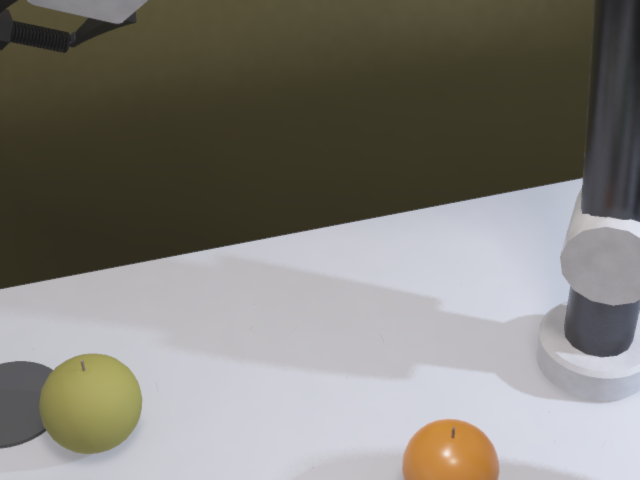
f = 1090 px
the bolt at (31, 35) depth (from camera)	96.0 cm
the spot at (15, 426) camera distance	91.9 cm
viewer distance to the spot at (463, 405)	93.3 cm
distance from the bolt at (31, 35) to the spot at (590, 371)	56.5 cm
